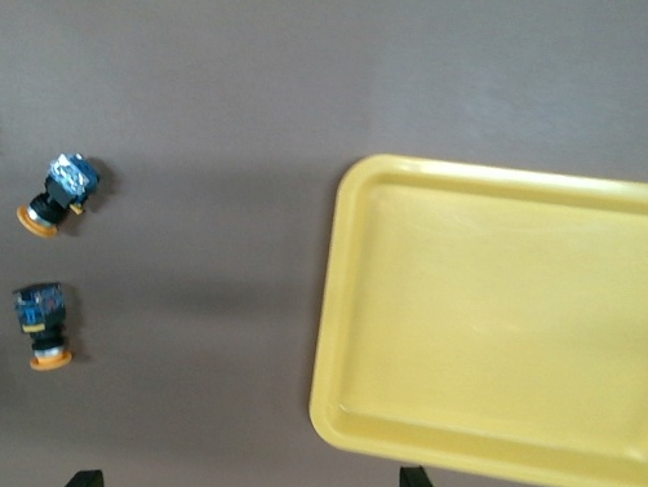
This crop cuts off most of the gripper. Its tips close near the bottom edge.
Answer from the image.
Operator: Does the yellow tray at x=507, y=324 lie left or right of the jaws?
1) right
2) left
Robot: 1
Operator: How far should I advance the hand so its fingertips are level with the yellow tray at x=507, y=324?
1) 26.9 centimeters
2) 13.1 centimeters
Robot: 1
